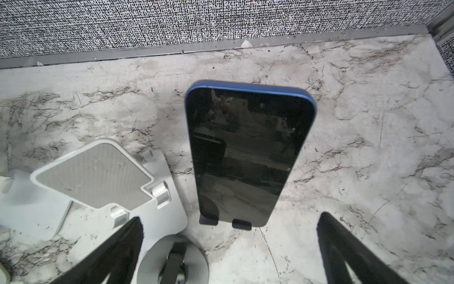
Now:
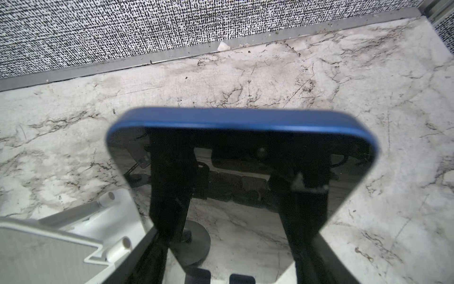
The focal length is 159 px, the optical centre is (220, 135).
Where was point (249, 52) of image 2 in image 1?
[268, 51]
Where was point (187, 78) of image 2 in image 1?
[214, 68]
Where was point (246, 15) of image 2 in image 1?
[269, 18]
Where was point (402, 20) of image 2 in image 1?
[409, 36]
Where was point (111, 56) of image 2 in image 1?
[149, 43]
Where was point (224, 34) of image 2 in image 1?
[248, 33]
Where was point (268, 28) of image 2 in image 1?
[287, 32]
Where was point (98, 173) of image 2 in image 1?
[138, 137]
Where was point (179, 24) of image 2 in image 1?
[211, 21]
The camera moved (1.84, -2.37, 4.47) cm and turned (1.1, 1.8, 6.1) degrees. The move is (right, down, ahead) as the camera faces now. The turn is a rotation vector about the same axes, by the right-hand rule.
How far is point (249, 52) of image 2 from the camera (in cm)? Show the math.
Same point in image 1: (268, 51)
Lens distortion: small, but non-square pixels can throw off triangulation
Depth ≈ 25.0 cm
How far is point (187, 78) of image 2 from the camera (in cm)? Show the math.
Same point in image 1: (214, 68)
Lens distortion: small
Without the rotation = (214, 68) rotated by (-1.1, -1.8, -6.1) degrees = (202, 73)
Disparity in x = 202 - 187 = 15 px
Pixels from centre = 202 - 220 = -18 px
Depth = (focal length * move right - pixels from centre * move ahead) / disparity = (159 * 1.84 - (-18) * 4.47) / 15 = (292.56 - (-80.46)) / 15 = 373.02 / 15 = 24.9 cm
